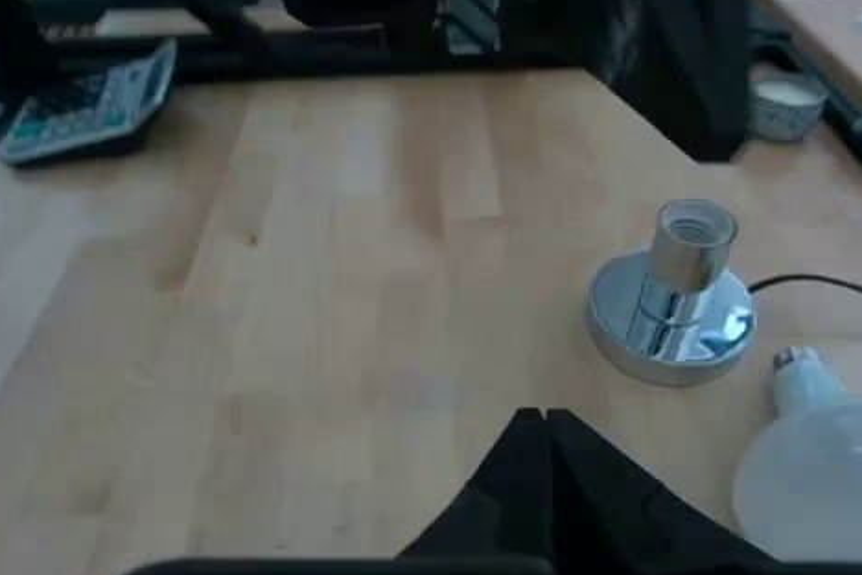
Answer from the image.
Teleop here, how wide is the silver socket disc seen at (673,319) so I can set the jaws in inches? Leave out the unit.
3.8

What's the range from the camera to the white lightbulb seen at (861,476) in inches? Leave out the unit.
11.7

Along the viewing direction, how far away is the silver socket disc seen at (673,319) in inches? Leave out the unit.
13.3

